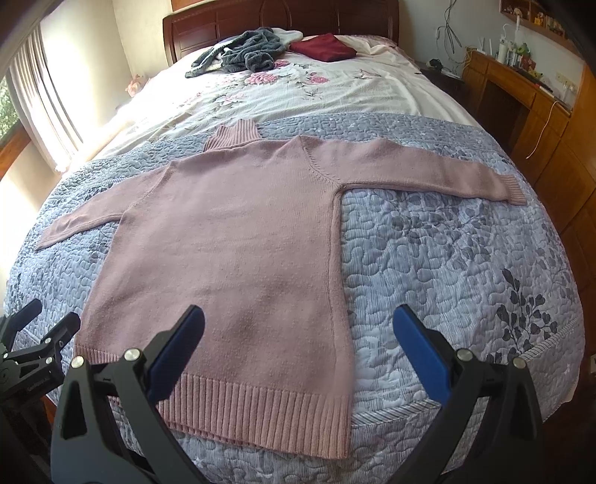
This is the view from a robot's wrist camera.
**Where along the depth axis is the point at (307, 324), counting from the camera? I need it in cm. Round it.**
26 centimetres.

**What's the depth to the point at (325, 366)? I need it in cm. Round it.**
23 centimetres.

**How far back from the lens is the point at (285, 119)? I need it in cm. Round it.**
56 centimetres.

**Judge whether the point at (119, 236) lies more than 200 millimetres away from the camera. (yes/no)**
Yes.

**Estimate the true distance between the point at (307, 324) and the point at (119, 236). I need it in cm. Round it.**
40 centimetres.

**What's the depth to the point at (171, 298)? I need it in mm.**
289 millimetres.

